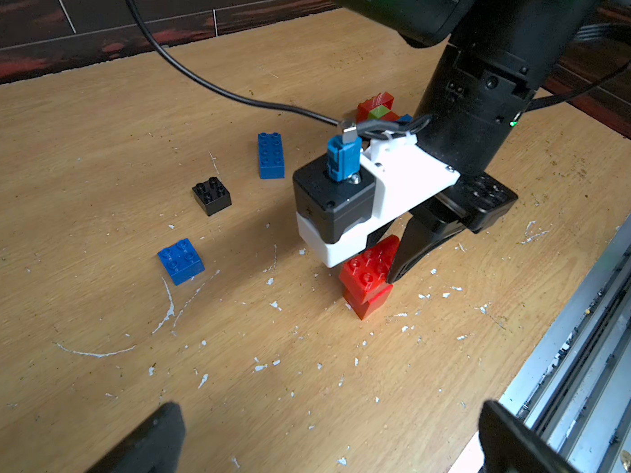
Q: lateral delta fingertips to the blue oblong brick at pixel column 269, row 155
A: left 6.8 centimetres
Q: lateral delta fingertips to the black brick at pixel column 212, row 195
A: left 12.6 centimetres
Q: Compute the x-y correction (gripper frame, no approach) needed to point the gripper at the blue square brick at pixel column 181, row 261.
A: left 14.0 centimetres, then down 6.4 centimetres
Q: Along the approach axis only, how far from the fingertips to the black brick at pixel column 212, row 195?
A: about 27.4 centimetres
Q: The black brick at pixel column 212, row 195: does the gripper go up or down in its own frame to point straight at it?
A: down
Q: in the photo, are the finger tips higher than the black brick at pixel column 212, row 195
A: no
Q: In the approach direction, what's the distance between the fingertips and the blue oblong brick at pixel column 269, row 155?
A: about 34.0 centimetres
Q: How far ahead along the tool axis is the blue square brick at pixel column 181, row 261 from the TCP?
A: about 19.9 centimetres
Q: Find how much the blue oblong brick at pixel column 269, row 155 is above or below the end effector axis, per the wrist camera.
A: up 0.4 centimetres
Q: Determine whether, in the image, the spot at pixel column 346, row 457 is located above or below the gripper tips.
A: below
